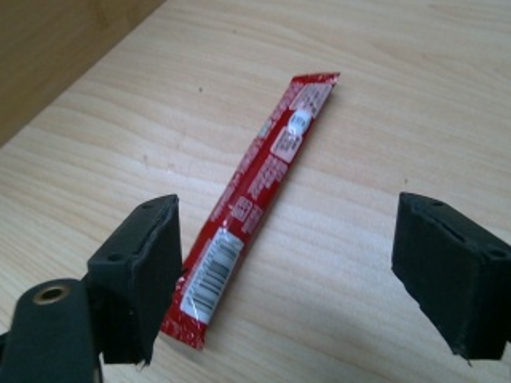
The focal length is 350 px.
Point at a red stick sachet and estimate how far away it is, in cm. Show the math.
Location: (256, 197)
Edge pixels: (224, 189), (265, 210)
Span in pixels = sqrt((265 - 224)**2 + (210 - 189)**2) = 46 px
Real span ~ 2.0 cm
Distance = focal length * real span / span in pixels = 350 * 2.0 / 46 = 15.2 cm
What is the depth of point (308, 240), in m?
0.148
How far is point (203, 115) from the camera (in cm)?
19.3
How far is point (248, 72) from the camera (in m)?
0.210
